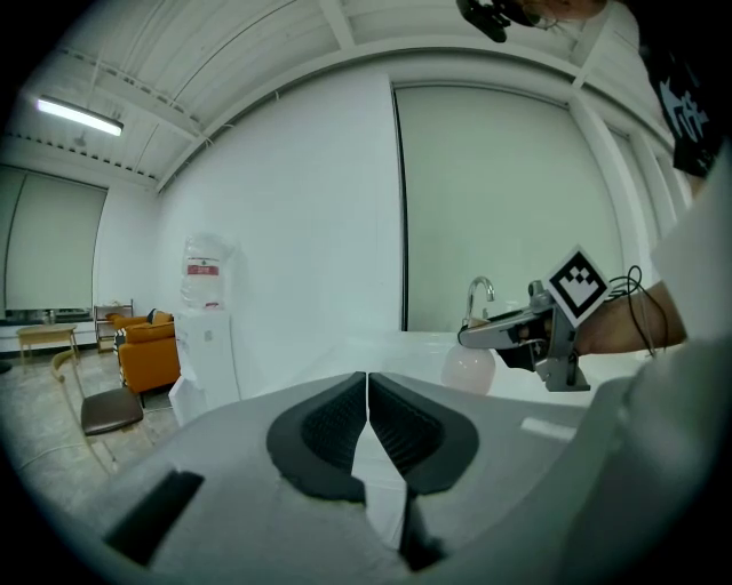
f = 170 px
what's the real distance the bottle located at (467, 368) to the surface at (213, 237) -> 1370 mm.
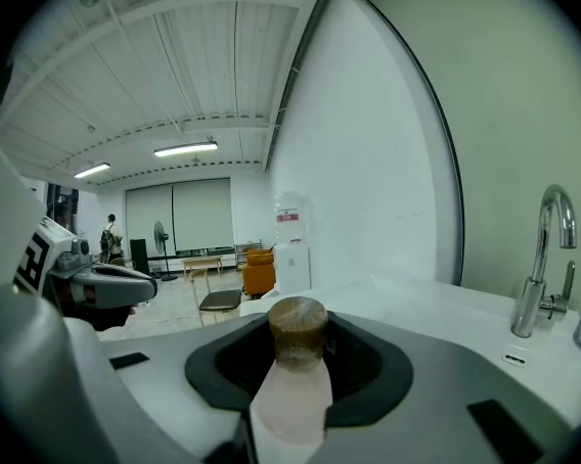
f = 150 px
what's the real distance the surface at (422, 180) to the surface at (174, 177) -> 5314 mm.
